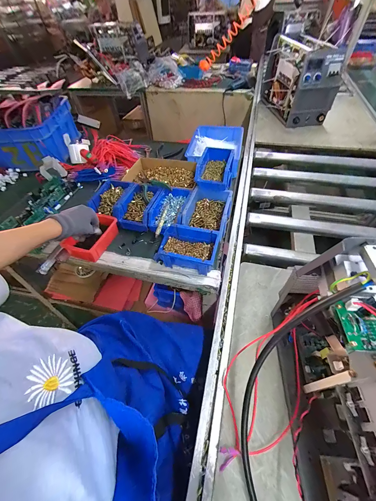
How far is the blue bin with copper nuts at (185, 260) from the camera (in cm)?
57.7
